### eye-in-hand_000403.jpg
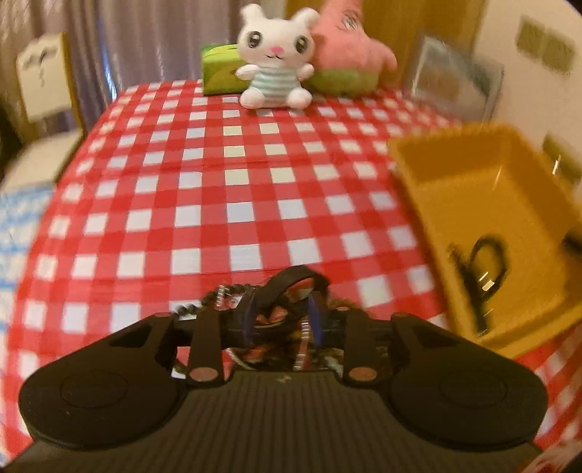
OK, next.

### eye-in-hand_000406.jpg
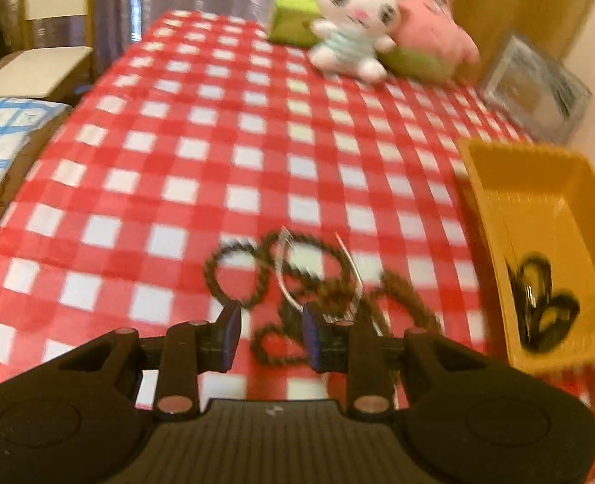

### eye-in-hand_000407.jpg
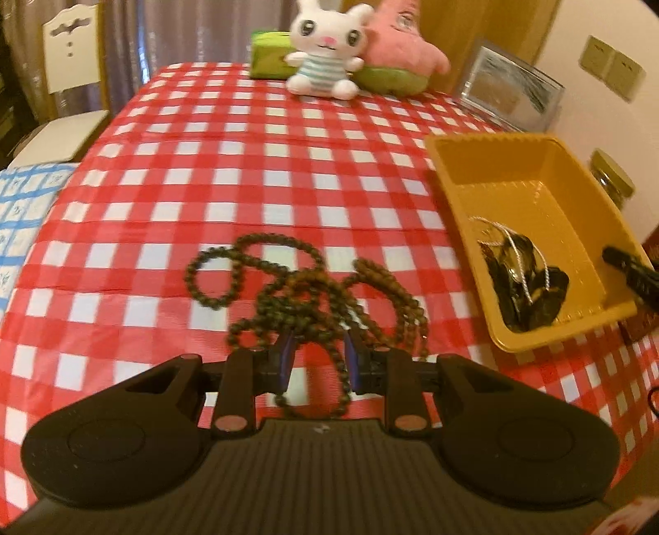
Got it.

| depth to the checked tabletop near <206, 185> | 29.0 cm. |
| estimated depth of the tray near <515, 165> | 33.6 cm. |
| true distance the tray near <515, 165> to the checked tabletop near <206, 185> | 38.2 cm. |
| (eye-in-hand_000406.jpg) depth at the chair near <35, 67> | 81.3 cm. |
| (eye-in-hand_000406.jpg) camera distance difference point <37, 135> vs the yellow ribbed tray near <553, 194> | 24.1 cm. |
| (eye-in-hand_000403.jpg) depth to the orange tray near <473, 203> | 28.2 cm. |
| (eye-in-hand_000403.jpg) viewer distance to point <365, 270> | 23.9 cm. |
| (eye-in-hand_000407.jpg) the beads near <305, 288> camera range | 23.8 cm. |
